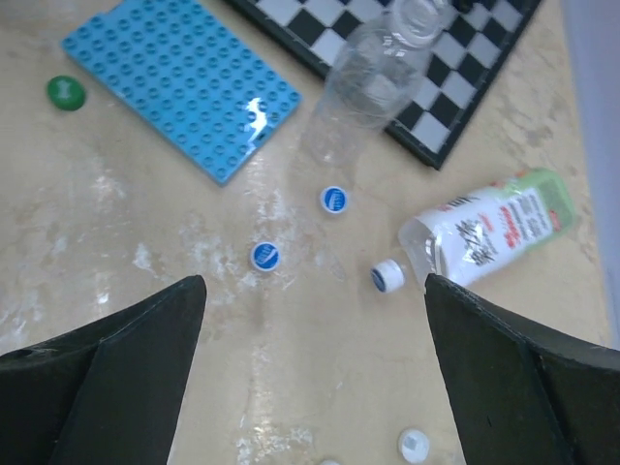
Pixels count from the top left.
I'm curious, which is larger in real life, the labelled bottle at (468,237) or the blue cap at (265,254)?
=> the labelled bottle
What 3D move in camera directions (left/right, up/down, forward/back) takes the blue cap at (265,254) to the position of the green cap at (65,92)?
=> 17.7 cm to the left / 14.6 cm up / 2.7 cm back
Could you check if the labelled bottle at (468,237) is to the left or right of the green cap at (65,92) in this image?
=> right
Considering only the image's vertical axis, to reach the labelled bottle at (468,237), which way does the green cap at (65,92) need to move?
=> down
